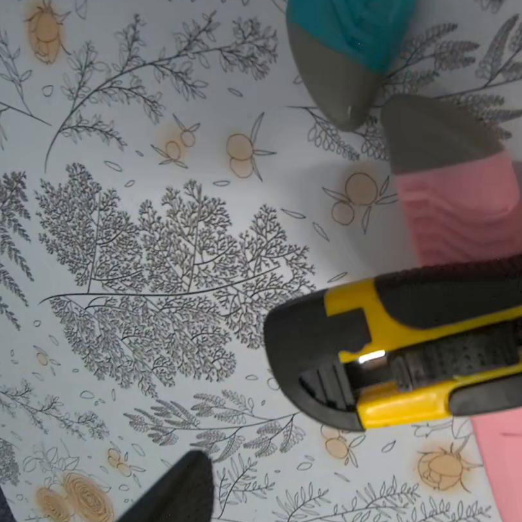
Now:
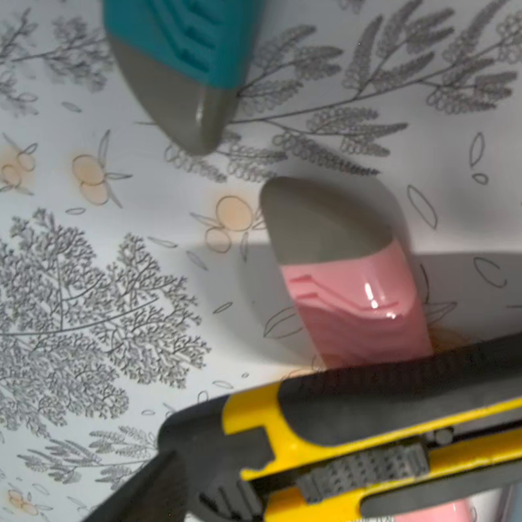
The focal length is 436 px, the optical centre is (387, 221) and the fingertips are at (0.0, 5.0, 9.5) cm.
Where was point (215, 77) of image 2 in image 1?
[372, 60]
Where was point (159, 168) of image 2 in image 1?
[301, 146]
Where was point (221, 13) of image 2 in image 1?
[387, 7]
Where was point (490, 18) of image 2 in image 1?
out of view
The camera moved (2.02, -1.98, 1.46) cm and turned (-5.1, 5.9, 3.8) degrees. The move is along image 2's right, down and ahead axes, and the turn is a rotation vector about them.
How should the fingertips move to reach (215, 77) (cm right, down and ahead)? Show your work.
Match in image 1: (372, 60)
Lens distortion: small
Without the rotation = (372, 60) rotated by (5.1, -5.9, -3.8) degrees = (313, 15)
Shift in x = 313 − 215 = 98 px
Pixels from centre = 313 − 387 = -74 px
Depth = (focal length × move right − pixels from centre × move ahead) / shift = (436 × 2.02 − (-74) × 1.46) / 98 = (880.72 − (-108.04)) / 98 = 988.76 / 98 = 10.1 cm
Right of the camera = (x − centre x) × depth / focal length = (215 − 387) × 10.1 / 436 = -4.0 cm
Down from the camera = (y − centre y) × depth / focal length = (77 − 221) × 10.1 / 436 = -3.3 cm
Offset = (right, down, depth) − fingertips = (-4.0, -3.3, 10.1) − (0.0, 5.0, 9.5) = (-4.0, -8.3, 0.6) cm
Between the fingers? no
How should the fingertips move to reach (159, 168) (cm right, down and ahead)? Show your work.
Match in image 1: (301, 146)
Lens distortion: small
Without the rotation = (301, 146) rotated by (5.1, -5.9, -3.8) degrees = (245, 110)
Shift in x = 245 − 159 = 86 px
Pixels from centre = 245 − 387 = -142 px
Depth = (focal length × move right − pixels from centre × move ahead) / shift = (436 × 2.02 − (-142) × 1.46) / 86 = (880.72 − (-207.32)) / 86 = 1088.04 / 86 = 12.7 cm
Right of the camera = (x − centre x) × depth / focal length = (159 − 387) × 12.7 / 436 = -6.6 cm
Down from the camera = (y − centre y) × depth / focal length = (168 − 221) × 12.7 / 436 = -1.5 cm
Offset = (right, down, depth) − fingertips = (-6.6, -1.5, 12.7) − (0.0, 5.0, 9.5) = (-6.6, -6.5, 3.2) cm
Between the fingers? no
